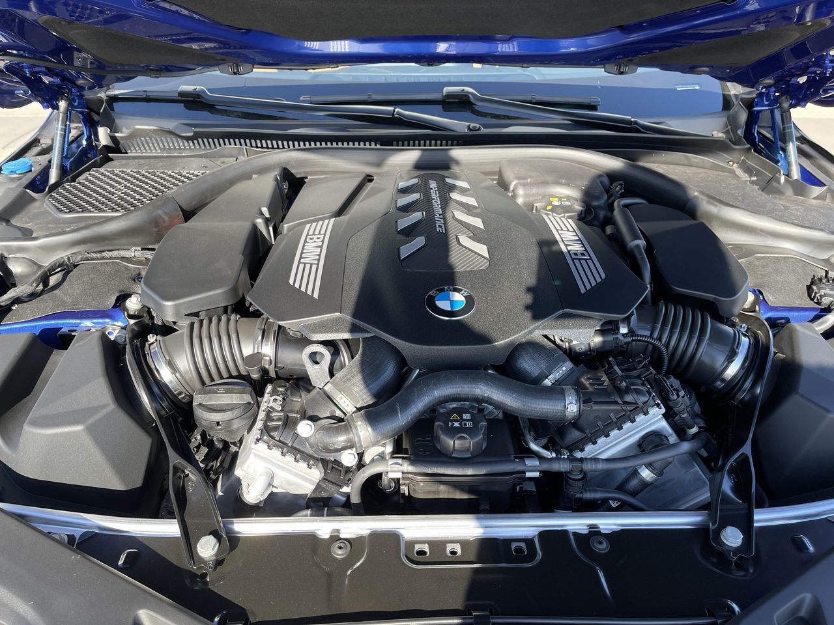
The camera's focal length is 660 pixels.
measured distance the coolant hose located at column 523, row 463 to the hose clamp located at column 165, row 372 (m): 0.473
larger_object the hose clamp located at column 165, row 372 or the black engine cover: black engine cover
